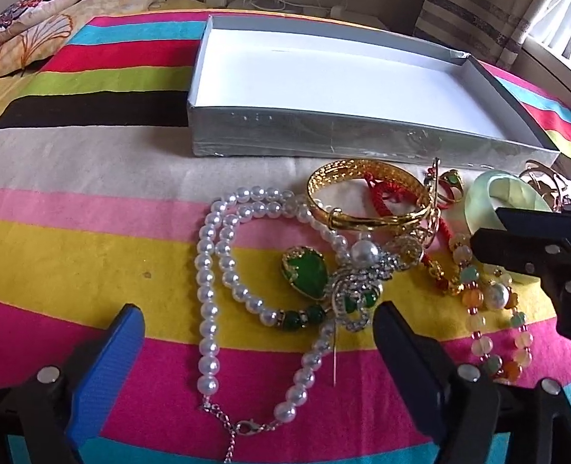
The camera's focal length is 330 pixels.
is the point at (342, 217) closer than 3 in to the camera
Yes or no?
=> no
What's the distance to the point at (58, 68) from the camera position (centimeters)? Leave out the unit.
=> 23.0
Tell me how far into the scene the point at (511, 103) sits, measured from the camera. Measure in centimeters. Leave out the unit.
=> 24.8
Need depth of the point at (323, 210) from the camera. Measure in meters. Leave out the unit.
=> 0.136
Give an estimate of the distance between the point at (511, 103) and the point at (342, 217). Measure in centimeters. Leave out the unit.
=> 26.4
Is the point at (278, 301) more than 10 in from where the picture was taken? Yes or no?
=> no
